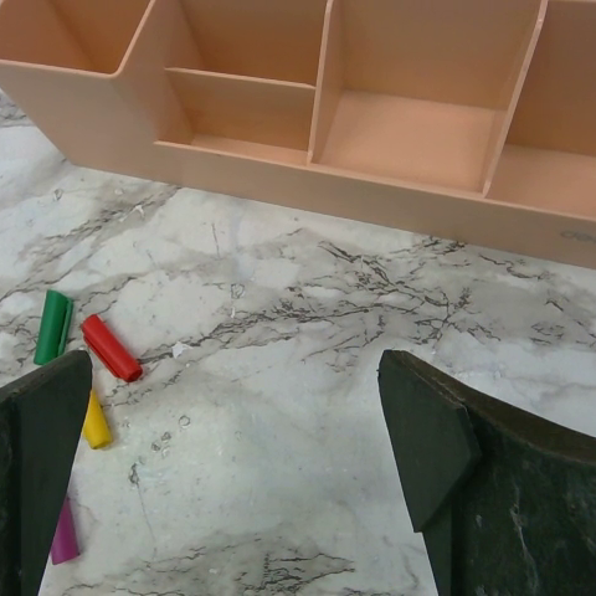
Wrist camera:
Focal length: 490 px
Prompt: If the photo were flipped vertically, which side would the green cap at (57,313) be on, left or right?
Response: left

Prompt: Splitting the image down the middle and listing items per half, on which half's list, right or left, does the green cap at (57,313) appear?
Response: left

